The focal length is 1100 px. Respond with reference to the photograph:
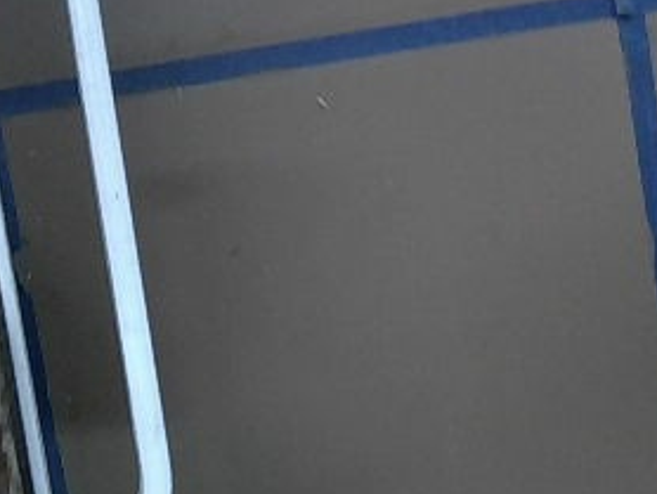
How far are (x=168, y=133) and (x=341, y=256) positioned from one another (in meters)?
0.077

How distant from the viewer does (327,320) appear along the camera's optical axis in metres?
0.406

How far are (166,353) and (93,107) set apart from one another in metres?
0.155

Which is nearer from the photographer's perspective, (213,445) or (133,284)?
(133,284)

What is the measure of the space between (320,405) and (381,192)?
3.20 inches

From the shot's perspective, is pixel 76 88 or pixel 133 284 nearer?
pixel 133 284

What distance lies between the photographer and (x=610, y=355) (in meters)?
0.417

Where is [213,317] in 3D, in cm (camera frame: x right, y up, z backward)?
(-4.2, -2.6, -40.1)

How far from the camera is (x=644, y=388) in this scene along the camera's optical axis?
0.418m

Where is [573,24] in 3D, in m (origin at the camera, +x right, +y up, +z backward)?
(0.088, 0.080, -0.421)

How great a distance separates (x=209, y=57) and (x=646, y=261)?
0.177 metres

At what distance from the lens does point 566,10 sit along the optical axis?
421mm

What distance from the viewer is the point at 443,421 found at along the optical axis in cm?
40.9

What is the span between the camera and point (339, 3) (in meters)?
0.412

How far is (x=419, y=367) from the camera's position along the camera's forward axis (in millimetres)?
409

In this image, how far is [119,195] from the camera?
26.1cm

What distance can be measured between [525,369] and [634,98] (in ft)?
0.350

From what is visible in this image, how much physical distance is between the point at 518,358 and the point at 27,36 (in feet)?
0.705

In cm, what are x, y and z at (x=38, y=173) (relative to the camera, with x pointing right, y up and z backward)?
(-10.5, 2.7, -39.7)

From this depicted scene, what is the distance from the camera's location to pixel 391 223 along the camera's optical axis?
1.346 feet

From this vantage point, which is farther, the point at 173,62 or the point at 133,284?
the point at 173,62
